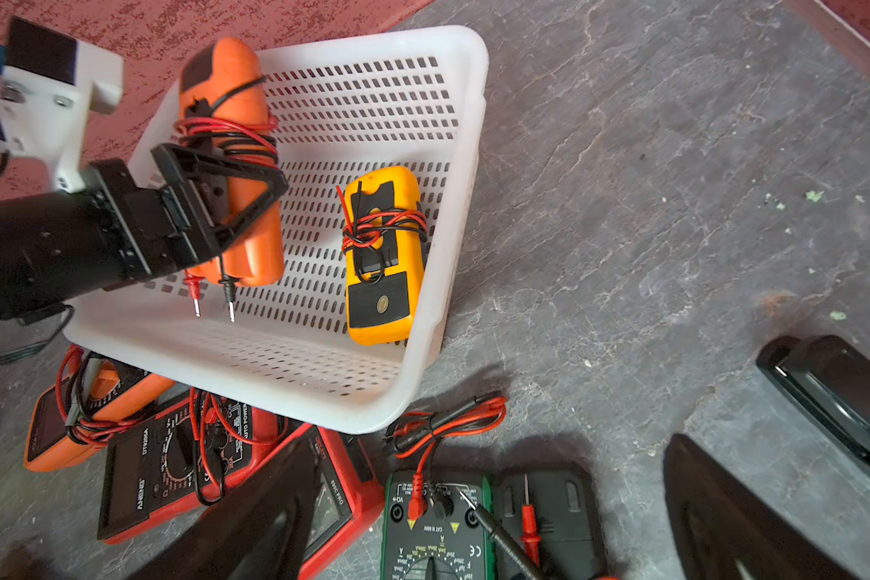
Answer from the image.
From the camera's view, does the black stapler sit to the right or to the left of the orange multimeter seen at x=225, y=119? Right
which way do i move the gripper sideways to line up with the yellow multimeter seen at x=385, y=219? Left
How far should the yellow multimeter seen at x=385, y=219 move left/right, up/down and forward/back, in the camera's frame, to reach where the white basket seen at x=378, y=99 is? 1.2 centimeters left / 10.1 centimeters up / 2.2 centimeters forward
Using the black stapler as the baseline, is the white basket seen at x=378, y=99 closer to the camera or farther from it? Farther
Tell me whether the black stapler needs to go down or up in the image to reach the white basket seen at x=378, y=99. Up
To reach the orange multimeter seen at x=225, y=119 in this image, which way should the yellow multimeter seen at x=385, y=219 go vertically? Up
